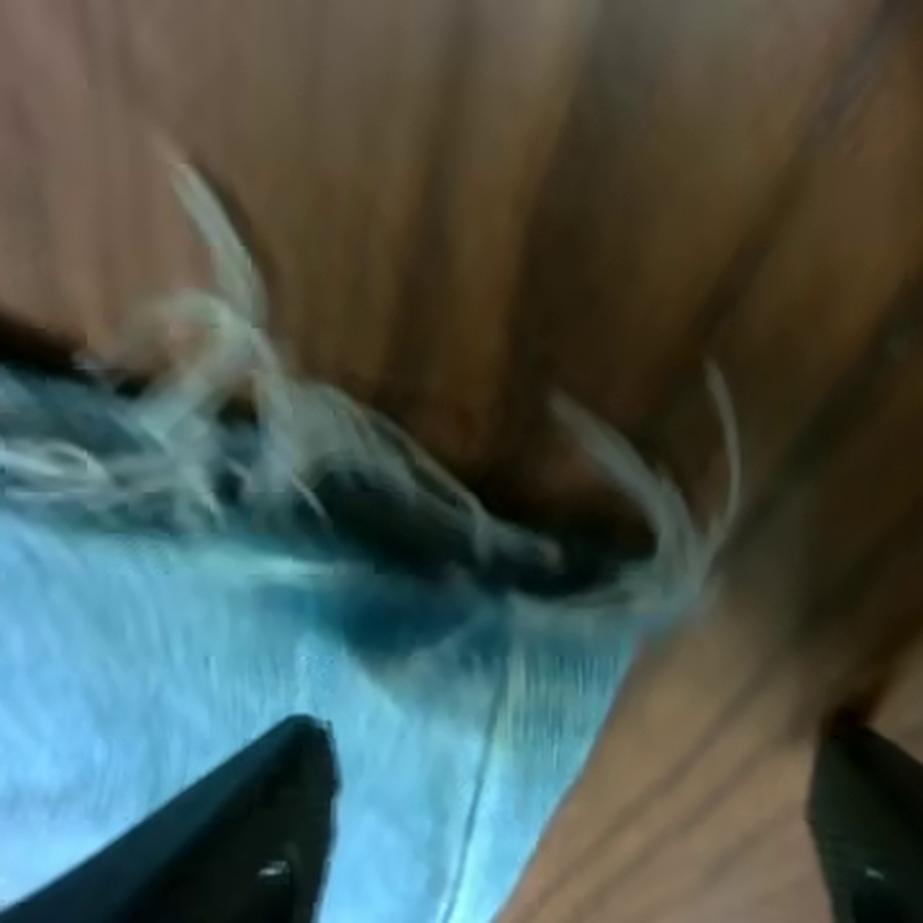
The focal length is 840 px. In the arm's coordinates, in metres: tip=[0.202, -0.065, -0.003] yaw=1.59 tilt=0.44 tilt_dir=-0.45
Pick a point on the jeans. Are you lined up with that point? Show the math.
Jeans: pixel (70, 670)
Where the gripper would land: (583, 704)
Error right in the image ≈ -0.076 m
Error up in the image ≈ -0.017 m, ignoring height (the point only appears above the landing spot because of the viewpoint)
Image right, in the arm's axes = (cos(yaw), sin(yaw)) = (cos(1.59), sin(1.59)) = (-0.019, 1.000)
Image up, in the arm's axes = (-sin(yaw), cos(yaw)) = (-1.000, -0.019)
Move = error right · image right + error up · image up = -0.076 · (-0.019, 1.000) + (-0.017) · (-1.000, -0.019) = (0.018, -0.076) m
Target = tip + move = (0.202, -0.065) + (0.018, -0.076) = (0.220, -0.141) m
Length of the move = √(0.018² + (-0.076)²) = 0.078 m
Lined up (within 0.02 m)? 0.078 ≥ 0.02, so no
